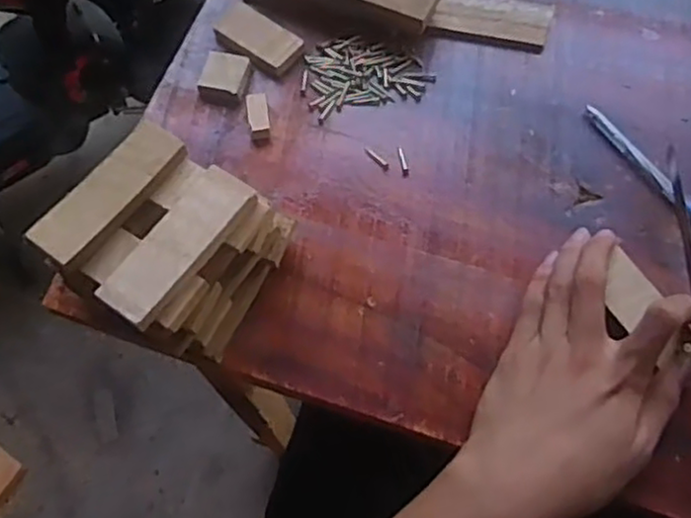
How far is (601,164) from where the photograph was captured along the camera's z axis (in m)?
0.480

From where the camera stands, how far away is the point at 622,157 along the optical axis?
478mm

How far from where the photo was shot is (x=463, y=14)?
533mm

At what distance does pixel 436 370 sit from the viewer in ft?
1.410

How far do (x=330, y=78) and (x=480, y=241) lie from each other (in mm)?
170

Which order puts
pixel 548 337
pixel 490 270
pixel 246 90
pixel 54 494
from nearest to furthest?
pixel 548 337
pixel 490 270
pixel 246 90
pixel 54 494

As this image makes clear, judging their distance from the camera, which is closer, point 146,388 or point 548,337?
point 548,337

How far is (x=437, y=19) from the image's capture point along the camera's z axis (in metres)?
0.533

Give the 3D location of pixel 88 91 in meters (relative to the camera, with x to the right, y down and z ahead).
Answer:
(-0.499, -0.325, 1.343)

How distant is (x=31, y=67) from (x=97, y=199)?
1.055 meters

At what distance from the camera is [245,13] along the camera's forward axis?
1.782 ft

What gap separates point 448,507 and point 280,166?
0.837 feet

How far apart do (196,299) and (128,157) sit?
9.7 cm

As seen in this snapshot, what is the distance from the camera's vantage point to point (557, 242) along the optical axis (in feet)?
1.498

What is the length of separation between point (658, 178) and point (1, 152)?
3.968ft

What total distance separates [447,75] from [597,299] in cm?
20.6

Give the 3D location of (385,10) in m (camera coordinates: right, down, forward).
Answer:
(0.029, -0.183, 0.510)

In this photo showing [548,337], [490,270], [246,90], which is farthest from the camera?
[246,90]

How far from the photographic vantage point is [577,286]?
0.414 m

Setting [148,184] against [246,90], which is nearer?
[148,184]

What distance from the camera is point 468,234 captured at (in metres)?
0.464

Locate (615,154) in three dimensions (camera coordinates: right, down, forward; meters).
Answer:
(0.187, -0.072, 0.481)
